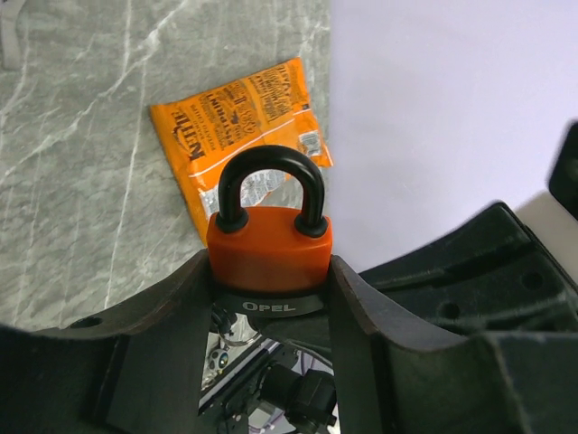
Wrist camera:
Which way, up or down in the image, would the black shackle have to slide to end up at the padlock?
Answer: Down.
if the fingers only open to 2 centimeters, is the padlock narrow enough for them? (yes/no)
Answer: No.
